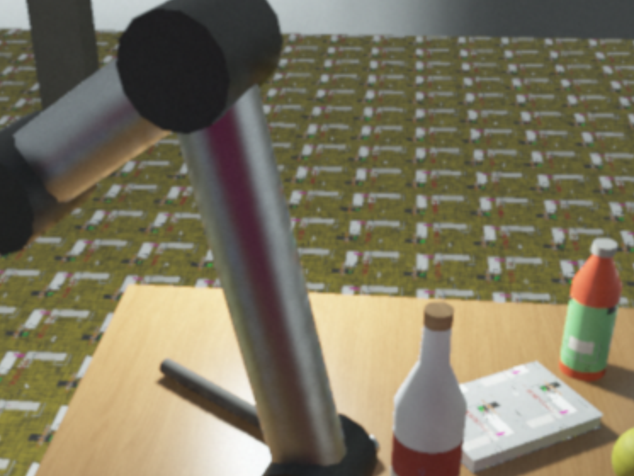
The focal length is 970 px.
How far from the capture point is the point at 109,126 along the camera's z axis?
2.441ft

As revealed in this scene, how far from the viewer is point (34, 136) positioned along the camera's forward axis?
77.2cm

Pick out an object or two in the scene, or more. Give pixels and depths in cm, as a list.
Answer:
- bottle [592,315]: 132.1 cm

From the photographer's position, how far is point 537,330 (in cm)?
148.6

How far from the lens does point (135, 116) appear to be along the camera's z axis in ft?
2.419

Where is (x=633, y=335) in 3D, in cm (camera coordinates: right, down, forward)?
(47.4, 14.8, 147.5)

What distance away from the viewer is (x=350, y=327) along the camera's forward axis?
1.490 metres

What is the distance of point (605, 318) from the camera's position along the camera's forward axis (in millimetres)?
1323

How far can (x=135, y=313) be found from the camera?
1.521 meters

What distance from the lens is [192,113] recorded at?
2.323 feet

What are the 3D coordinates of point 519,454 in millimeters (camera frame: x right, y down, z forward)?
(255, 274, 1222)
